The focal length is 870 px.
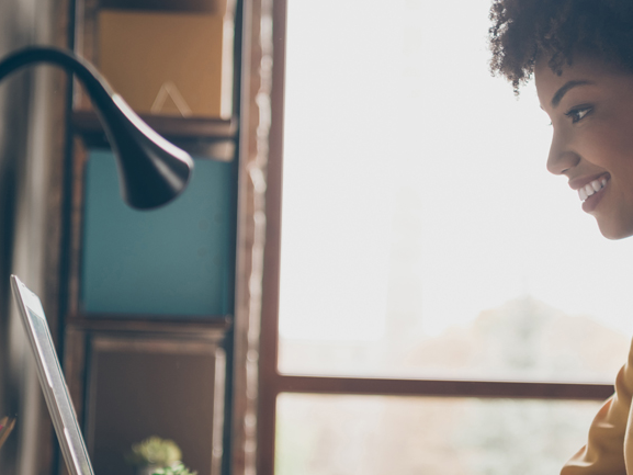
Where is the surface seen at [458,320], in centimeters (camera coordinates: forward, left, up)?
(282, -46, -27)

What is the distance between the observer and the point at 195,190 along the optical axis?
2.05 metres

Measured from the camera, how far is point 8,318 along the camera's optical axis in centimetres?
185

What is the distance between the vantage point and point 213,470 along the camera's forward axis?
211 cm

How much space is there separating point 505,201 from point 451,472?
0.91 m

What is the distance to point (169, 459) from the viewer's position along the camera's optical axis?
192 centimetres

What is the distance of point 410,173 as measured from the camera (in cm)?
286

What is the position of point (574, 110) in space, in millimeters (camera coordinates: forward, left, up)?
(1102, -328, 162)

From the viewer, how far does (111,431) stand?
6.88ft

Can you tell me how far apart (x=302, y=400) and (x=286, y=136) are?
2.77 ft

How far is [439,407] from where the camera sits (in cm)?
281

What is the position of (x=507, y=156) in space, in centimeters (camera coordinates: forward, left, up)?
(286, -63, 27)

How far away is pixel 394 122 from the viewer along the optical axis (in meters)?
2.88

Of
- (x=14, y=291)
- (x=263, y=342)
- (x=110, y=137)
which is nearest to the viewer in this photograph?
(x=110, y=137)

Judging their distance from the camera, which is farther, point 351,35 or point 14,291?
point 351,35

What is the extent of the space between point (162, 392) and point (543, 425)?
1317 mm

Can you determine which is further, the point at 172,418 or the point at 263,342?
the point at 263,342

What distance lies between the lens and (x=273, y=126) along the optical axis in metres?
2.79

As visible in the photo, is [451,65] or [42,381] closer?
[42,381]

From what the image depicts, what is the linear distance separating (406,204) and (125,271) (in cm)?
111

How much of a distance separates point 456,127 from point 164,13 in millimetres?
1091

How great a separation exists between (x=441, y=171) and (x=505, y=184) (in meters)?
0.21

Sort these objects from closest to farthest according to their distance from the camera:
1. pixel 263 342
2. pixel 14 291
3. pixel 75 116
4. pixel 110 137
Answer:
1. pixel 110 137
2. pixel 14 291
3. pixel 75 116
4. pixel 263 342
